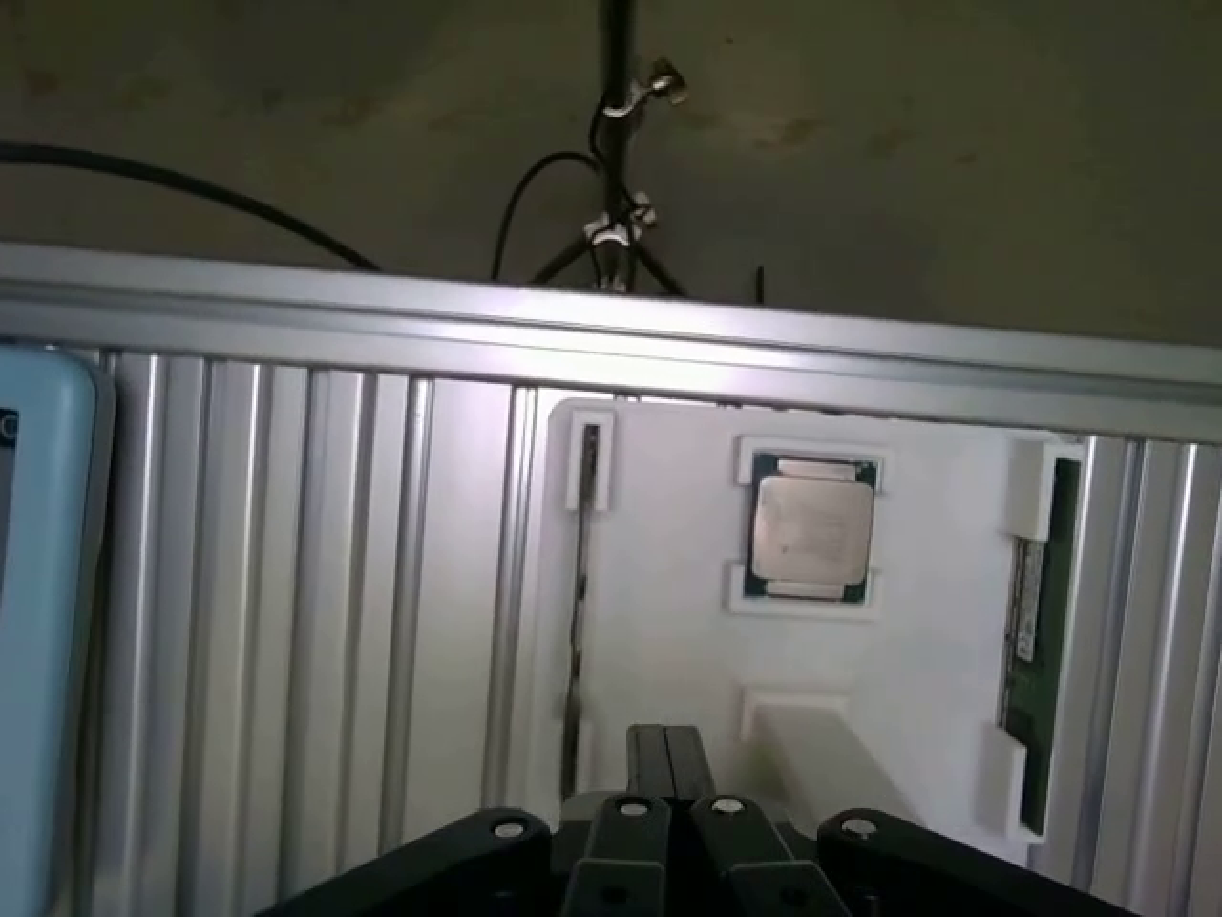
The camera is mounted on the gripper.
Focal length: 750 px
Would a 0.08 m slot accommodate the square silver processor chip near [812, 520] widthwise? yep
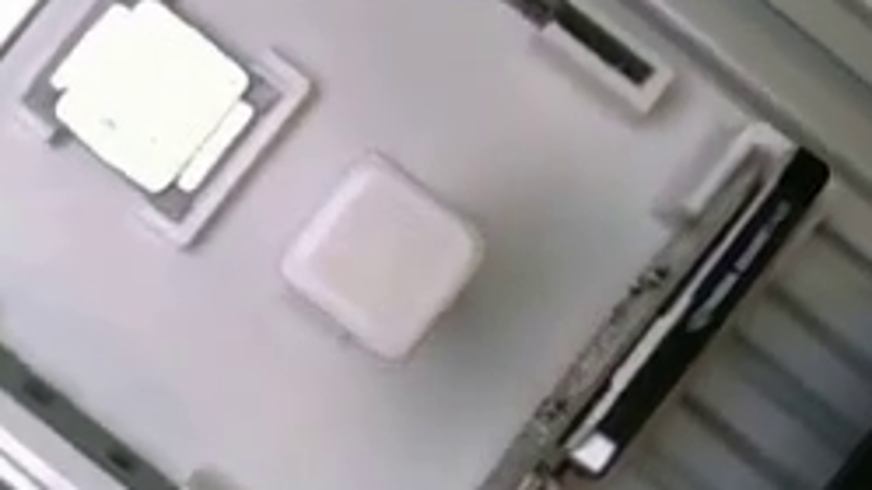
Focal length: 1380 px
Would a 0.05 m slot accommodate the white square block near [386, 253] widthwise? yep
